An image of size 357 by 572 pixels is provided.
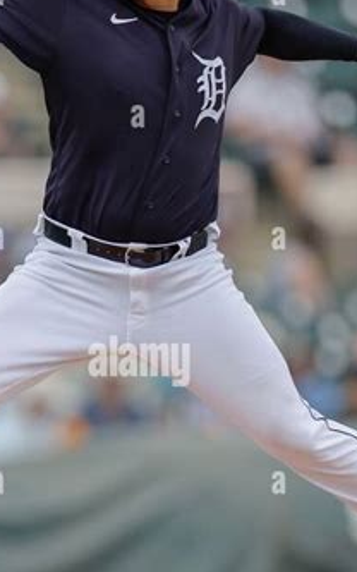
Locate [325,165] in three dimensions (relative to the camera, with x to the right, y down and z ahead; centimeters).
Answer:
(94, -77, 1496)

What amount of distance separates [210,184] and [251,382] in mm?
554

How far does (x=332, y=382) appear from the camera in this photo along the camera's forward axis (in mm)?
12545

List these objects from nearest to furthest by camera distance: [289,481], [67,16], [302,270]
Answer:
[67,16]
[289,481]
[302,270]

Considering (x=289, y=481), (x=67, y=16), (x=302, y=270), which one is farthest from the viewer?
(x=302, y=270)

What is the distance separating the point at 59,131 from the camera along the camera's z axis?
6.24 meters

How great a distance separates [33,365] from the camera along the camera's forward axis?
6.21 meters

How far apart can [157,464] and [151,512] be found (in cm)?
24

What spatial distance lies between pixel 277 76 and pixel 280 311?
83.6 inches

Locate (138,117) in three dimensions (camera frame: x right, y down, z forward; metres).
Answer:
(-0.11, -0.44, 6.15)

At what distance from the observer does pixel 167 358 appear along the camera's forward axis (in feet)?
20.8

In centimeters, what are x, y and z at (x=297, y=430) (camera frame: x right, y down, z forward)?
(33, 39, 633)

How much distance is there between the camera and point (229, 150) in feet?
48.8

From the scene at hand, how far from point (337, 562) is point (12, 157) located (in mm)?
3709

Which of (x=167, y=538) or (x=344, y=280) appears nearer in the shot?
(x=167, y=538)

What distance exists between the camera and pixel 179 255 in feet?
20.7

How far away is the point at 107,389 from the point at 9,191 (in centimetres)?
166

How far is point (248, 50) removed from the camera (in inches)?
258

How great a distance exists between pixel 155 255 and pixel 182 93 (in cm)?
44

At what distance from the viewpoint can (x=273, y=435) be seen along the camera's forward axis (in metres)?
6.35

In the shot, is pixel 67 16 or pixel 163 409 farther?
pixel 163 409

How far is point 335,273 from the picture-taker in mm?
14448

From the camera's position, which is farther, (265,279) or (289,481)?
(265,279)
